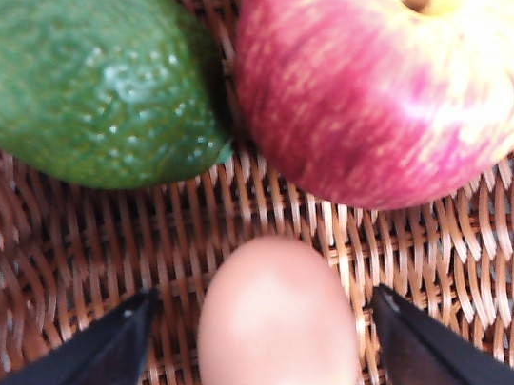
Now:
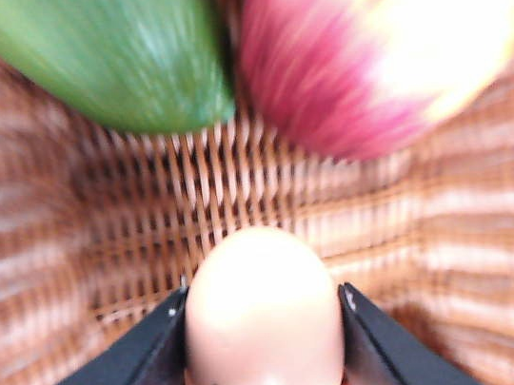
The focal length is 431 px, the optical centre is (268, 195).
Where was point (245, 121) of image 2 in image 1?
[245, 153]
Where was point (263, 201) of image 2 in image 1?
hidden
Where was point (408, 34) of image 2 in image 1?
[474, 55]
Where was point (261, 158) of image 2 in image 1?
[266, 196]
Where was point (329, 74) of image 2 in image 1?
[361, 113]
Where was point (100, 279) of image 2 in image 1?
hidden
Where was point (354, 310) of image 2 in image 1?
on the gripper
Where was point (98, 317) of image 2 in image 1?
out of view
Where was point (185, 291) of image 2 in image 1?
on the gripper
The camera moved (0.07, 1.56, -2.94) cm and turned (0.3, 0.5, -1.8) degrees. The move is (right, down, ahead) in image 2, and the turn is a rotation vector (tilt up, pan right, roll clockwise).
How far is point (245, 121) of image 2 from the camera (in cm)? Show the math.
Same point in image 1: (245, 153)
Lens distortion: small
With the camera's turn undone = (245, 153) rotated by (-0.3, -0.5, 1.8) degrees = (243, 154)
Disparity in y = 154 - 121 = 33 px
Pixels from centre = 154 - 195 = -41 px
Depth = (focal length · move down - pixels from centre · move ahead) / disparity = (431 · 1.56 - (-41) · (-2.94)) / 33 = (672.36 - 120.54) / 33 = 551.82 / 33 = 16.7 cm
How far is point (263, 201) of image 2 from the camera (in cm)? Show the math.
Same point in image 1: hidden, so can't triangulate
Depth ≈ 17.0 cm
